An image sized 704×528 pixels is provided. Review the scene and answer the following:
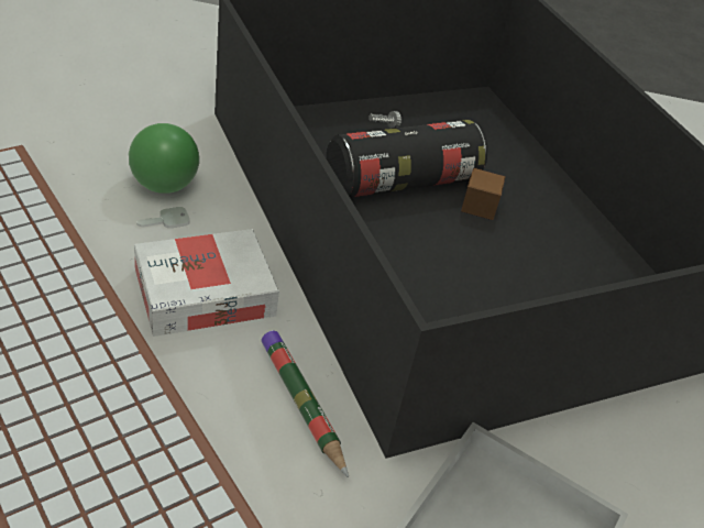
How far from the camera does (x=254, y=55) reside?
26.56 inches

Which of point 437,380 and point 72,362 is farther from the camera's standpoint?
point 72,362

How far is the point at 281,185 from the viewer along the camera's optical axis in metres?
0.667

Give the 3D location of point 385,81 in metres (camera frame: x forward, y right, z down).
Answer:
(0.863, 0.033, -0.180)

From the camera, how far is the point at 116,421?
53.1 centimetres

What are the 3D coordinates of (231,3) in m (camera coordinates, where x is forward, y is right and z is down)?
(0.742, -0.102, -0.221)

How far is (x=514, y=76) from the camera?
0.874 meters

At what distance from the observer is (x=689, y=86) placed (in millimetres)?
2397

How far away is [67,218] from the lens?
66.4 cm

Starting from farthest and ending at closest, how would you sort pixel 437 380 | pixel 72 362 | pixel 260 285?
pixel 260 285 → pixel 72 362 → pixel 437 380

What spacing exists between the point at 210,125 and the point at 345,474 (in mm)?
390

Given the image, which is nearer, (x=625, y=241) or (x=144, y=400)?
(x=144, y=400)

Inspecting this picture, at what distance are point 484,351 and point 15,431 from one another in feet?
0.922

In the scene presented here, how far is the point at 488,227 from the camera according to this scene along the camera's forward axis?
74.5cm

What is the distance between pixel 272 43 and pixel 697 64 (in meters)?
2.056

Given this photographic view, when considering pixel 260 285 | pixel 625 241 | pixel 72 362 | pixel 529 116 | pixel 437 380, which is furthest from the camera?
pixel 529 116

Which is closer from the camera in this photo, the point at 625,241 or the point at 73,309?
the point at 73,309

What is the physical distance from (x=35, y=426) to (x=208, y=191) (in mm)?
272

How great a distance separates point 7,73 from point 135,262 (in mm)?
302

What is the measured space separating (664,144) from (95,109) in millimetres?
496

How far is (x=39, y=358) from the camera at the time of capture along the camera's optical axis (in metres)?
0.558

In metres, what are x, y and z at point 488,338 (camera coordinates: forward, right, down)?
(0.509, 0.080, 0.043)

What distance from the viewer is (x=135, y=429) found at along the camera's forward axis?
20.83 inches
